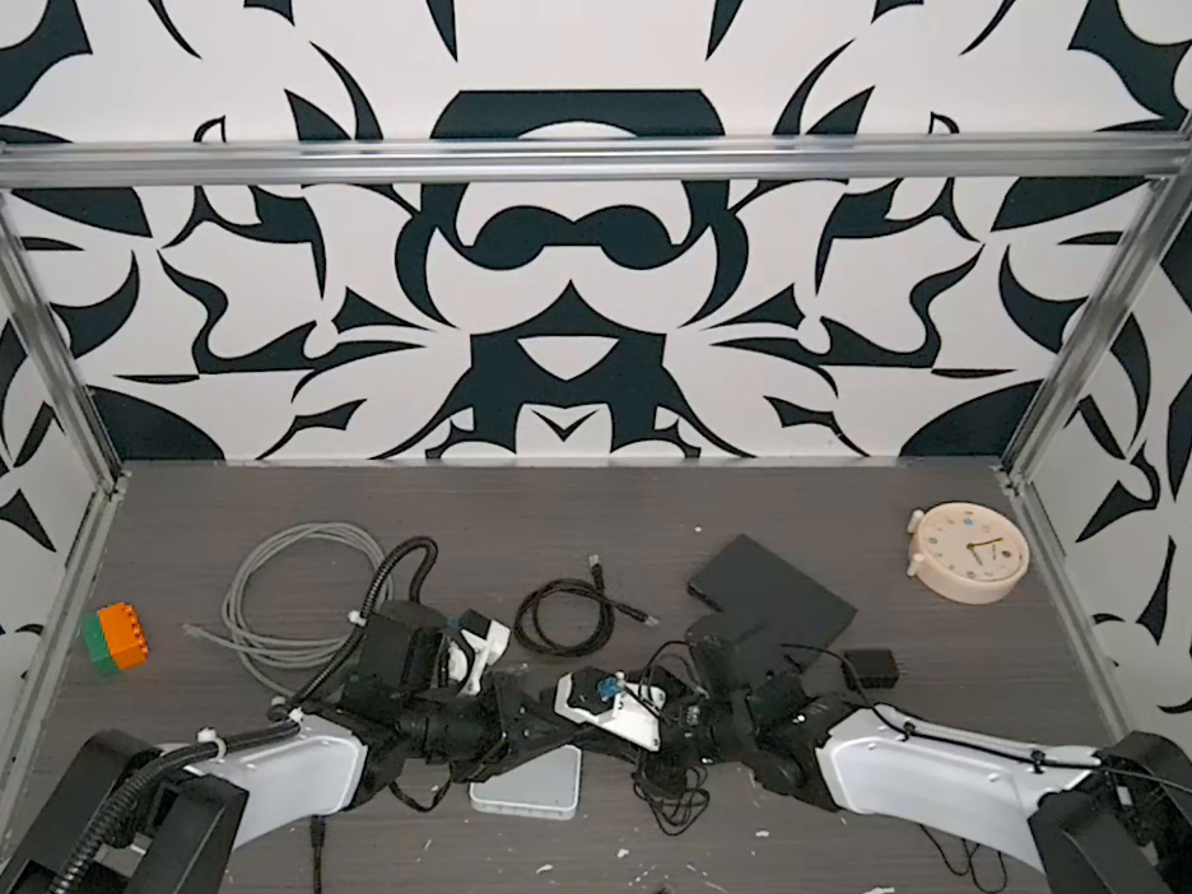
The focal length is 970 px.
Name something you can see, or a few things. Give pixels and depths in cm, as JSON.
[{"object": "small black coiled cable", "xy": [572, 617], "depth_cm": 109.6}, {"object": "orange green toy block", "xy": [113, 636], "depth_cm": 105.2}, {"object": "long black cable", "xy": [319, 822], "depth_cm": 92.3}]
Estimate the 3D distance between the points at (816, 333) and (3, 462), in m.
0.942
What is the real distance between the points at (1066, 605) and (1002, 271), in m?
0.403
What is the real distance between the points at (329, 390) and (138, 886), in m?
0.815
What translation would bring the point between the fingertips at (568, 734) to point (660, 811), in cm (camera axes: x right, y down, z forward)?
9.1, 8.4, 4.7
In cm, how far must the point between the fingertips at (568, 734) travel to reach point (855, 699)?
28.1
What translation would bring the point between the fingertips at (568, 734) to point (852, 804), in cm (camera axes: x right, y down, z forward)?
18.1, 0.6, -23.4
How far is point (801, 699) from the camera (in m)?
0.742
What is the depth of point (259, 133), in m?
0.952
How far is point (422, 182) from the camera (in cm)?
99.7
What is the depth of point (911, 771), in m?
0.593
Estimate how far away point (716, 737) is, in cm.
76.7
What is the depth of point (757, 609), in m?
1.105
